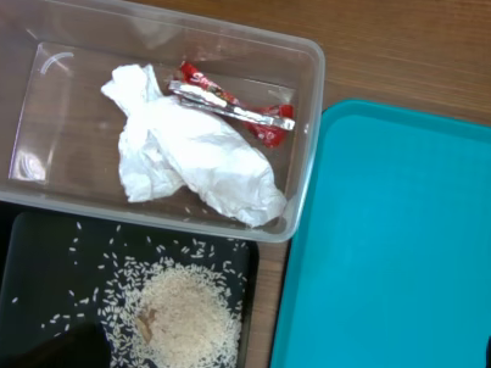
Query: What is the depth gap between the gripper fingertips and the black tray at (23, 268), along the approach direction only (inches)? A rough figure will do. Answer in JSON.
Result: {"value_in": 10}
Query: Looking at the image, is the black tray at (23, 268) situated on the gripper's left or right? Answer in JSON.
Result: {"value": "left"}
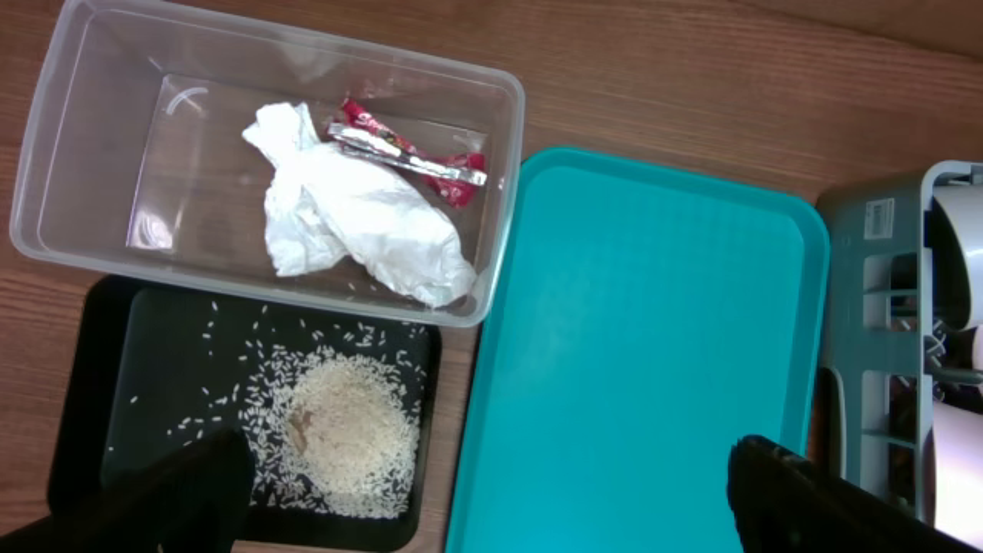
Query: What is the depth gap between the gripper fingertips and the black tray at (155, 366), along the approach direction only (inches)? A rough figure will do. Answer in JSON.
Result: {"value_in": 10}
Query: Looking at the image, is the black tray at (155, 366) situated on the gripper's left or right? Answer in JSON.
Result: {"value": "left"}
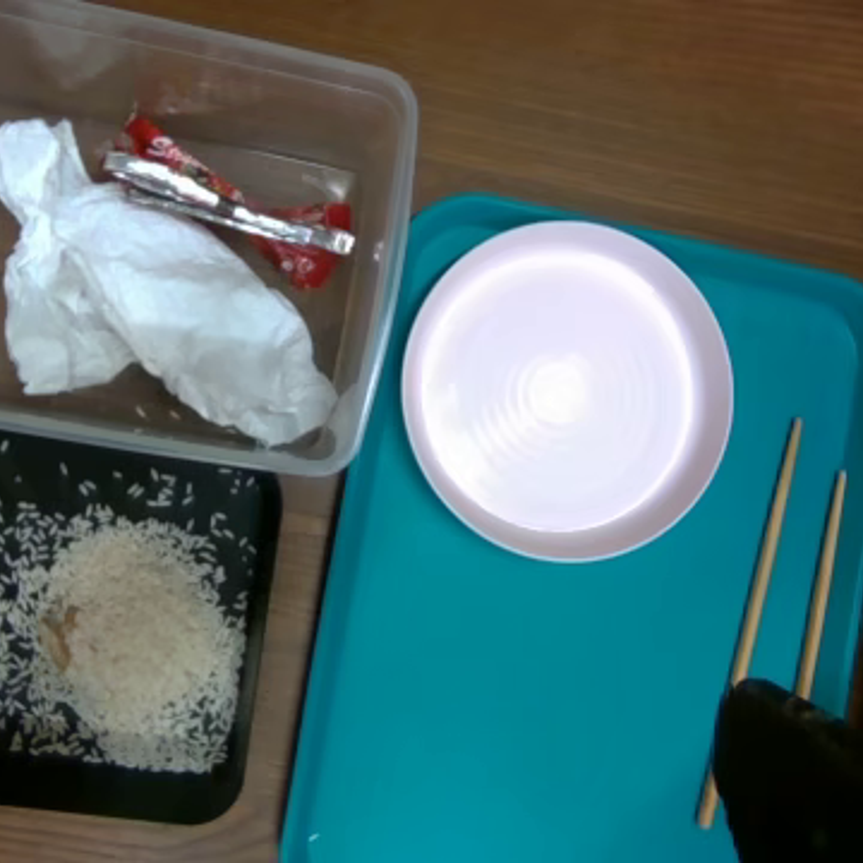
Query: What is the depth gap between the gripper fingertips and the plate at (566, 355), along the approach direction only (inches)? A rough figure will do. Answer in JSON.
Result: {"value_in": 14}
Query: Looking at the image, is the plate at (566, 355) situated on the gripper's left or right? Answer in JSON.
Result: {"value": "right"}
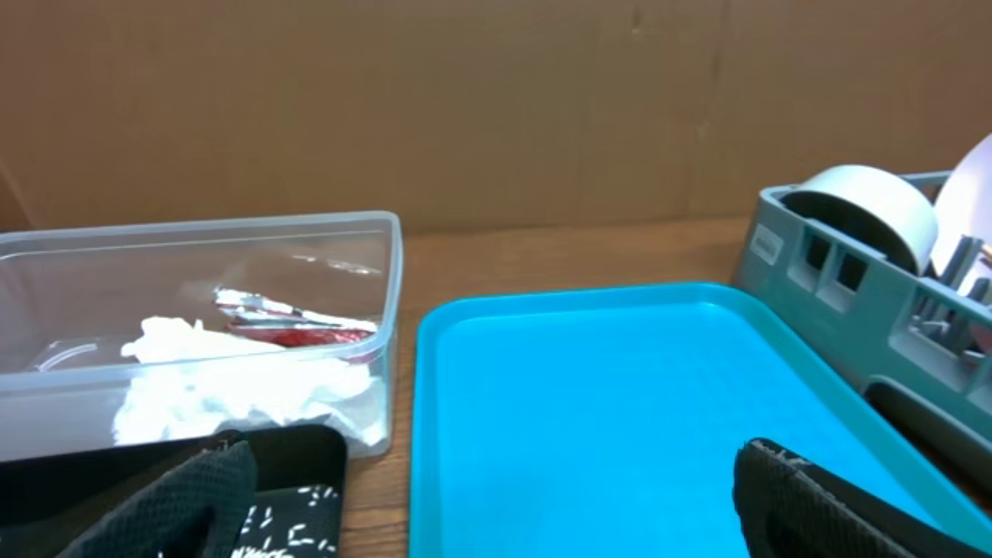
Query: What is the depth gap between the gripper fingertips and the teal tray at (597, 394), along the approach direction only (inches)? A rough figure will do. Answer in JSON.
Result: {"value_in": 9}
Query: Looking at the image, is the teal tray at (597, 394) situated on the gripper's left or right? Answer in JSON.
Result: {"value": "right"}
